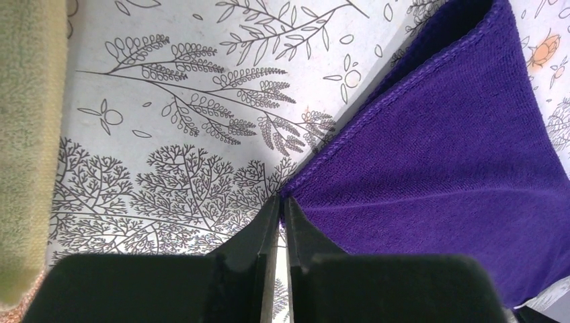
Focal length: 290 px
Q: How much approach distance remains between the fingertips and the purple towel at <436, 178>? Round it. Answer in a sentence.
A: Along the tool axis, the purple towel at <436, 178> sits beyond the tool tip by 1 in.
